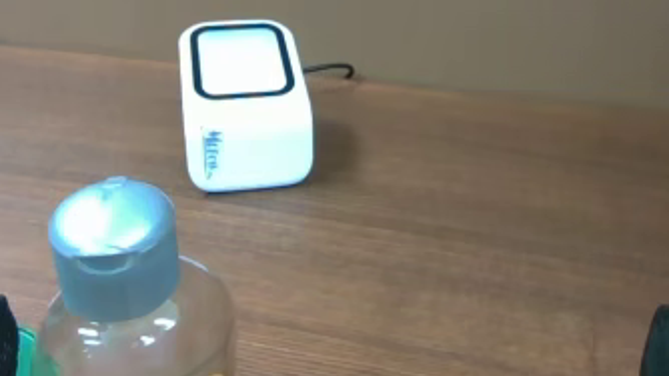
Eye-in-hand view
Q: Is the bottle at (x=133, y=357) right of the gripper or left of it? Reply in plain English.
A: In the photo, the bottle at (x=133, y=357) is found to the left of the gripper.
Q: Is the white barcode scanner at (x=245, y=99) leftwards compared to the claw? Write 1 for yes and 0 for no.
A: 1
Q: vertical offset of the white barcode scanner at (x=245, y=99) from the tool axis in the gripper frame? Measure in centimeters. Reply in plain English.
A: The TCP, moving up or down in gripper coordinates to center on the white barcode scanner at (x=245, y=99), needs to go 12.2cm down.
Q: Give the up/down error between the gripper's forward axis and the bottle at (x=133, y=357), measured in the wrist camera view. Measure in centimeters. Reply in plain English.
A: Aligning the fingers with the bottle at (x=133, y=357), as seen in the wrist camera, takes a vertical move of 6.1cm down.
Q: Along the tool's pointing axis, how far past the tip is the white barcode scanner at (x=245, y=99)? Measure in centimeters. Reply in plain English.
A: Measured along the approach axis, the fingertips are short of the white barcode scanner at (x=245, y=99) by 35.0cm.
